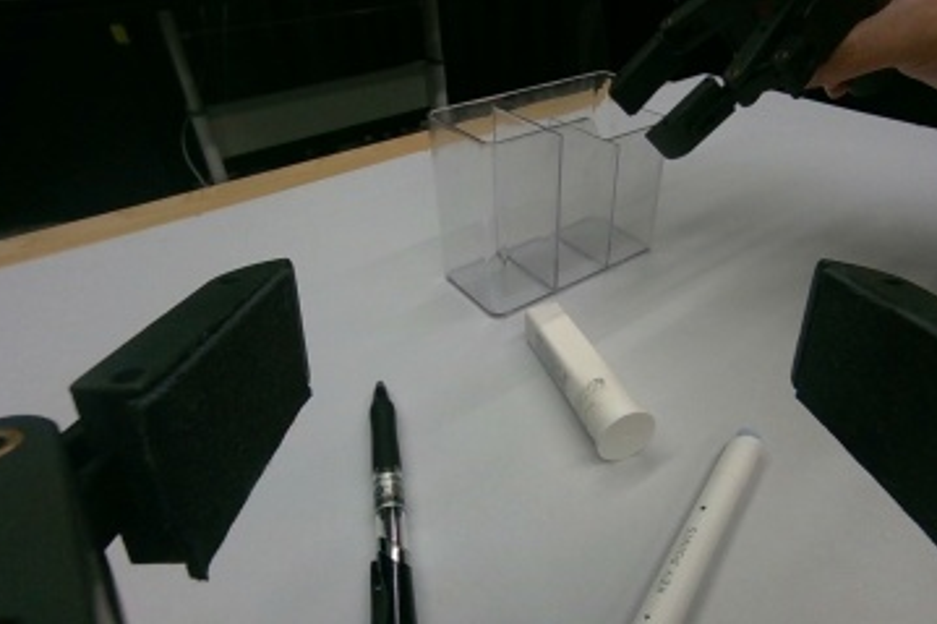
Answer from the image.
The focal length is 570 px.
[request] Which is the closer of the two, the organizer or the white tube at x=617, y=421?
[reply] white tube
[request] What's the 3D distance the long white marker at x=679, y=580 to the organizer at x=546, y=160 (m)? Just the number.
[reply] 0.195
[request] Measure how far the white tube at x=617, y=421 and the black pen at x=390, y=573 are from each other. I need it in m. Just the number.
[reply] 0.101
[request] The white tube at x=617, y=421 less wide than 0.009 m?
[reply] No
